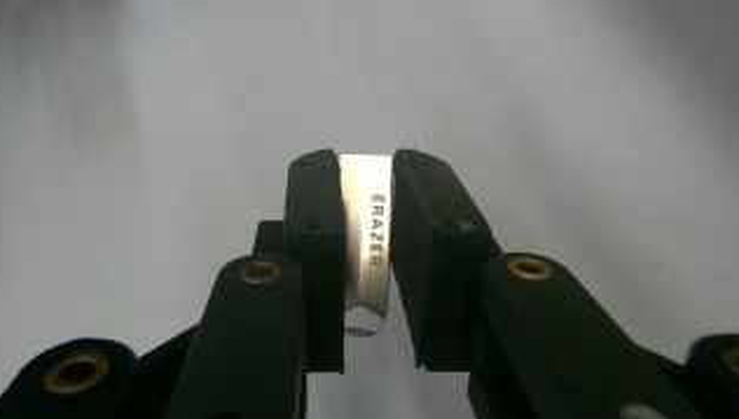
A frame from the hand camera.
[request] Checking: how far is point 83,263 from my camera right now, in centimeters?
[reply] around 17.0 centimeters
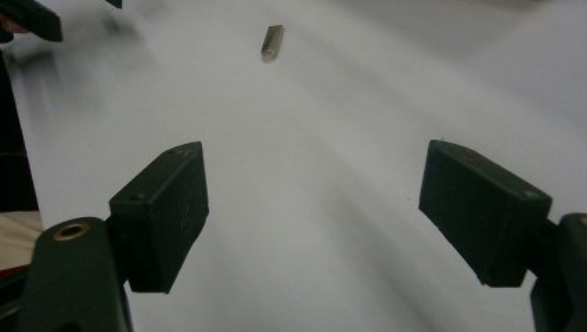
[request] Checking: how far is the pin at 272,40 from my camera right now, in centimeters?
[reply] around 24.4 centimeters
